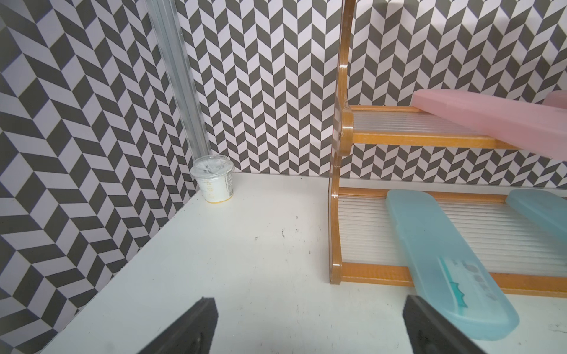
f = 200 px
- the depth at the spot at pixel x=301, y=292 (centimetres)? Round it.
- ~24 centimetres
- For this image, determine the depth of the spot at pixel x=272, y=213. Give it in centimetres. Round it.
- ~36 centimetres
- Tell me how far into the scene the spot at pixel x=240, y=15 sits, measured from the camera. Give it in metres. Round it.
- ~0.36 metres
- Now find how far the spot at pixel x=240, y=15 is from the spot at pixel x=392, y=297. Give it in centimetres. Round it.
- ~49 centimetres
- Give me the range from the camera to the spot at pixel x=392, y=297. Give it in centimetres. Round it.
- ~23 centimetres
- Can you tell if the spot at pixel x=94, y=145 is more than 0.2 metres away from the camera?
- yes
